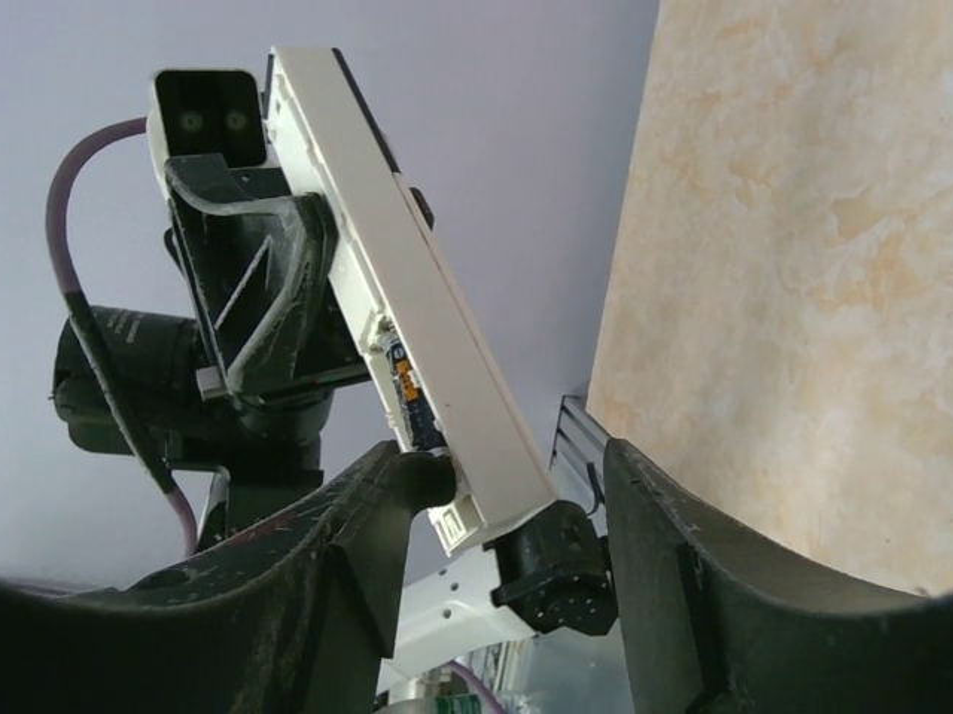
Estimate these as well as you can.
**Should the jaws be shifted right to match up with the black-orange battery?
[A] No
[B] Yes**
A

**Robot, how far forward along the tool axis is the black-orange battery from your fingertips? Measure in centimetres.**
1.4 centimetres

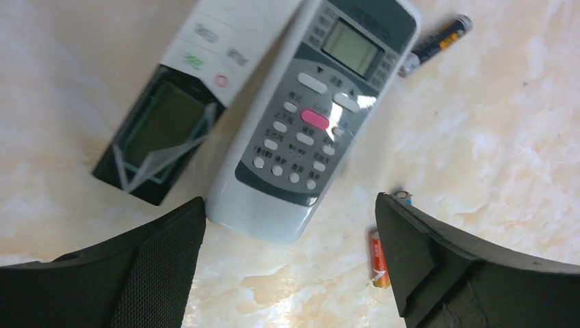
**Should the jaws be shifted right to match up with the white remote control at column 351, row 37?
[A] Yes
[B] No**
A

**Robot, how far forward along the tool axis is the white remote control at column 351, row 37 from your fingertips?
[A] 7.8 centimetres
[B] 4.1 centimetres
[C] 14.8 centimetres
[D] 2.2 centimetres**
B

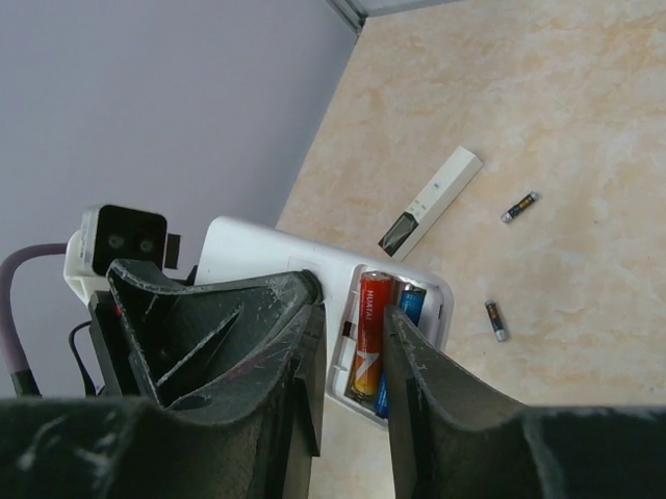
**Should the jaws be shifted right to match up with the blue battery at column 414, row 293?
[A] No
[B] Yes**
B

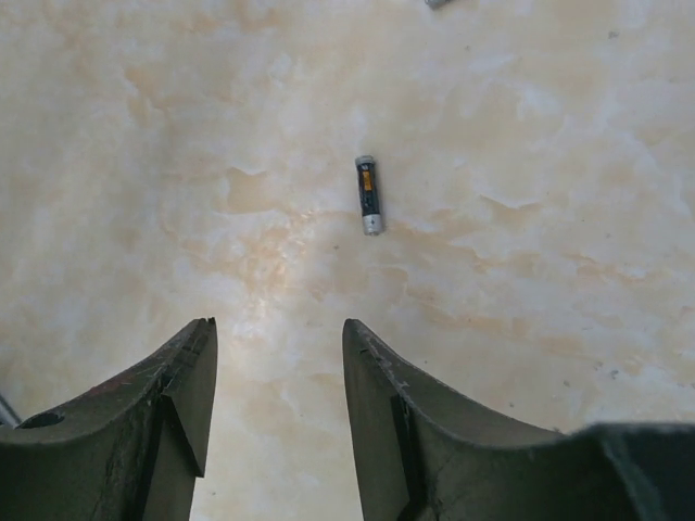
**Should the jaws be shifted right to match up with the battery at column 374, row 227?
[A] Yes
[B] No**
A

